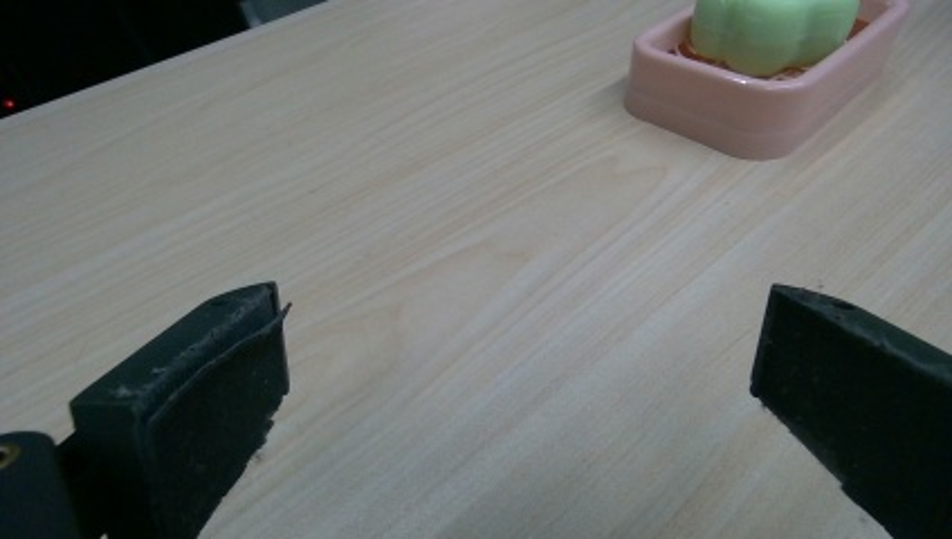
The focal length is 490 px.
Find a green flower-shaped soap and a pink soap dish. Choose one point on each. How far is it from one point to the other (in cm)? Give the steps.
Green flower-shaped soap: pixel (764, 37), depth ≈ 21.2 cm
Pink soap dish: pixel (744, 115), depth ≈ 20.6 cm
Difference in the image plane ≈ 3.8 cm
Depth difference = 21.2 - 20.6 = 0.6 cm
Straight-line distance = √(difference in the image plane² + depth difference²) = √(3.8² + 0.6²) = 3.8 cm
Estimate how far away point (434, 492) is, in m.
0.139
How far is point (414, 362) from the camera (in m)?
0.168
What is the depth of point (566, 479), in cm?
13.6
